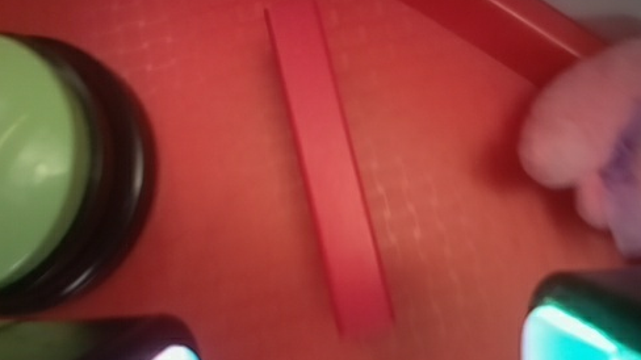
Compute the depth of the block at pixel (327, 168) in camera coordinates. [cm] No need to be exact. 11 cm
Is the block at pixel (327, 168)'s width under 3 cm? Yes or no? Yes
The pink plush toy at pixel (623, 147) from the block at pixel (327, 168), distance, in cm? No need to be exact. 9 cm
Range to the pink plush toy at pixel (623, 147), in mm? 125 mm
